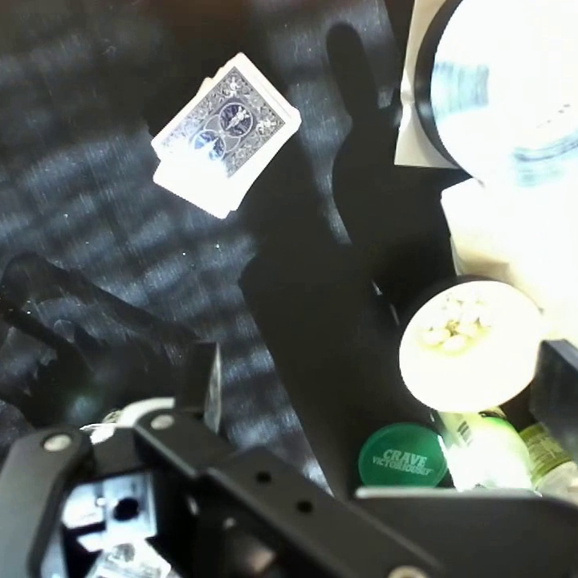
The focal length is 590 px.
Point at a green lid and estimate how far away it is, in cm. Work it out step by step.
Pixel: (403, 458)
Endpoints: (359, 453), (444, 455)
Apparent span = sqrt((444 - 359)**2 + (455 - 453)**2) = 85 px
Physical span ~ 8.2 cm
Depth = focal length * physical span / apparent span = 590 * 8.2 / 85 = 56.9 cm
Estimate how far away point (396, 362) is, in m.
0.533
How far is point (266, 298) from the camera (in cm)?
50.3
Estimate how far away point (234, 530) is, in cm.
9.1
